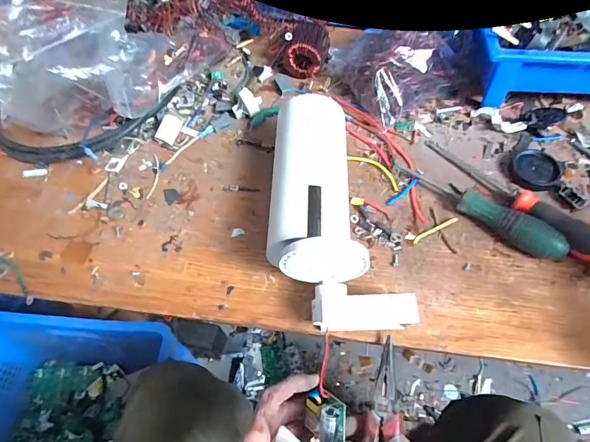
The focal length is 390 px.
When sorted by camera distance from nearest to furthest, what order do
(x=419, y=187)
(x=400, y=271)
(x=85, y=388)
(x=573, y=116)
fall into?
(x=400, y=271) → (x=419, y=187) → (x=573, y=116) → (x=85, y=388)

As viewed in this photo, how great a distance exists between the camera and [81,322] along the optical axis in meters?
0.76

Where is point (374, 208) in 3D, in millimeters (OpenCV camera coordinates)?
(91, -15, 441)

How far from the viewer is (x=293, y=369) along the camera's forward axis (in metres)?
1.04

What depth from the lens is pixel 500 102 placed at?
0.49 m

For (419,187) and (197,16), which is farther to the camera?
(197,16)

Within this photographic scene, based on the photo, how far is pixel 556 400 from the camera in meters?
1.00

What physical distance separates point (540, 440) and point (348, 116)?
1.474ft

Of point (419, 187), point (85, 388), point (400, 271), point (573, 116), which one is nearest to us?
point (400, 271)

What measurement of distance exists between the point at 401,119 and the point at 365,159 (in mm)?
85

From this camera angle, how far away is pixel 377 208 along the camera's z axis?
44.1cm

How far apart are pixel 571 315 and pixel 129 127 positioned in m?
0.53

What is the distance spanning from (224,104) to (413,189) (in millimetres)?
273

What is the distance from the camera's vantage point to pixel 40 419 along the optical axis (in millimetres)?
861

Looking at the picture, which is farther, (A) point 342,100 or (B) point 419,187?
(A) point 342,100

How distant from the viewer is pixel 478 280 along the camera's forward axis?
1.295 ft

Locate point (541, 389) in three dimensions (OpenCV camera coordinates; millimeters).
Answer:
(640, 439, 1004)

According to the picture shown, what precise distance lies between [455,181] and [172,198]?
0.33 metres

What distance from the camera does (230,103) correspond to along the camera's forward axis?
52.1 centimetres

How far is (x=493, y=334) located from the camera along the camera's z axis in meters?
0.37

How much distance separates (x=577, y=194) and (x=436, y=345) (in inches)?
9.48

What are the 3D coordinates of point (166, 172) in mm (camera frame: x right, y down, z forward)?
(-156, -60, 472)
